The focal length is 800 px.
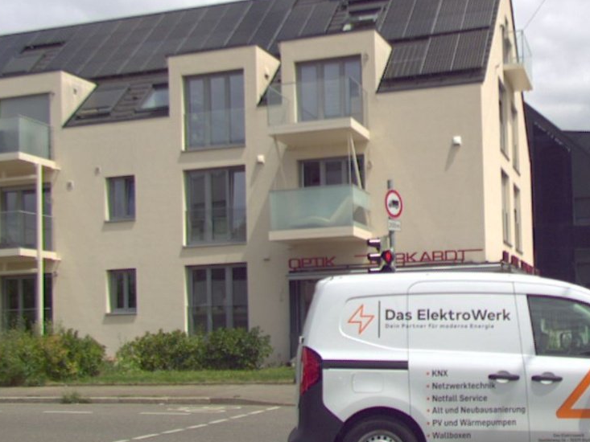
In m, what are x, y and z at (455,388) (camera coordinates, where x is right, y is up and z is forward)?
(1.27, -1.28, 6.15)

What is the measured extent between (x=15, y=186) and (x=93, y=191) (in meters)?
2.91

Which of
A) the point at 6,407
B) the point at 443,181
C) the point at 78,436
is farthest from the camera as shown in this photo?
the point at 443,181

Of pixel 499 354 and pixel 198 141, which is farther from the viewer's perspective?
pixel 198 141

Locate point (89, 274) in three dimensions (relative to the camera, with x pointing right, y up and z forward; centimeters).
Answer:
(-609, -163, 2546)

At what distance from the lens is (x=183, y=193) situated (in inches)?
970

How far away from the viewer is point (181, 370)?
2196 cm

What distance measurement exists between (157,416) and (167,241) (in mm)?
11205

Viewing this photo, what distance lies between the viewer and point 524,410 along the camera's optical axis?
6.05 metres

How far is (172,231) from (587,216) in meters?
21.1

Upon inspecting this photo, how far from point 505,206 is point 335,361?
20.2m

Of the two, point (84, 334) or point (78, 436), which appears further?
point (84, 334)

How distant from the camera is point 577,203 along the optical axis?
121 feet

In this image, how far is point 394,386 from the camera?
6.24 meters

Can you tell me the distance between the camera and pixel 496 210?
23.0 m

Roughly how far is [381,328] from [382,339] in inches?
3.5

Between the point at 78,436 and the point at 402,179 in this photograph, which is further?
the point at 402,179

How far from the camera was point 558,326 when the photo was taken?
6221mm

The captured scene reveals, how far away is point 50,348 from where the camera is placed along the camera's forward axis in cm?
2026

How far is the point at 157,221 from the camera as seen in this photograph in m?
24.7

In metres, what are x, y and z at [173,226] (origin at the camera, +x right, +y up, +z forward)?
(-3.47, -0.19, 24.46)

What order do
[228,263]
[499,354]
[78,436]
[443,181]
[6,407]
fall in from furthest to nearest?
1. [228,263]
2. [443,181]
3. [6,407]
4. [78,436]
5. [499,354]

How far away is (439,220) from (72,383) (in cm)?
995
